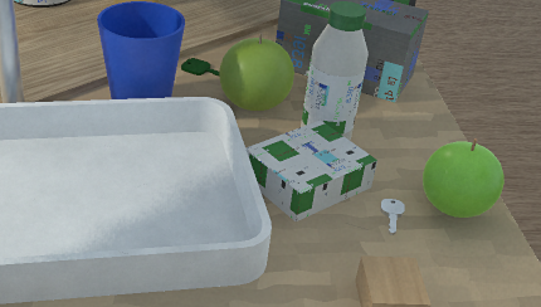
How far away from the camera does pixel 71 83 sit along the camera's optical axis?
0.73 m

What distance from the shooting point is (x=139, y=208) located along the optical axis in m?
0.60

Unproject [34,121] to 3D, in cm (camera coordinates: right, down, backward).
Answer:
(-20.3, -2.8, -65.0)

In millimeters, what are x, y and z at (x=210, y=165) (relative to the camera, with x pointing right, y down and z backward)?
(-51, 10, -654)

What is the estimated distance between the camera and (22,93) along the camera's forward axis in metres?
0.67

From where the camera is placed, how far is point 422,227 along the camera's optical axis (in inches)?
24.47

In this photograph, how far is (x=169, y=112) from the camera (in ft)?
2.22

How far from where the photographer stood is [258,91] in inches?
27.60

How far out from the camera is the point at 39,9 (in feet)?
2.80

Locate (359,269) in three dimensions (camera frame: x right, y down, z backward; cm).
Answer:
(6.3, 8.3, -55.1)

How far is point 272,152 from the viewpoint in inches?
24.87

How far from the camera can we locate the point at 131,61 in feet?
2.17
